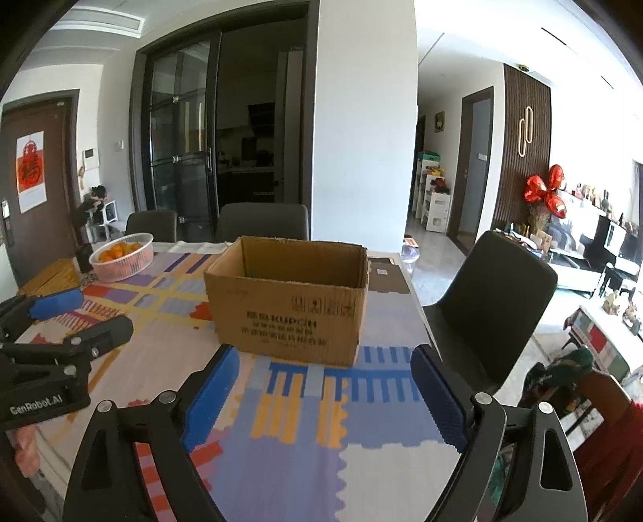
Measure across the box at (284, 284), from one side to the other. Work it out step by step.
Actual size ≈ 20.4 cm
Edges: (277, 357), (289, 239)
Size in the image = √((289 − 277)² + (357 − 239)²) = 119 px
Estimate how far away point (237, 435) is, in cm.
25.9
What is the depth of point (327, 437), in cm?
26.8
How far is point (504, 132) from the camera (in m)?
1.605
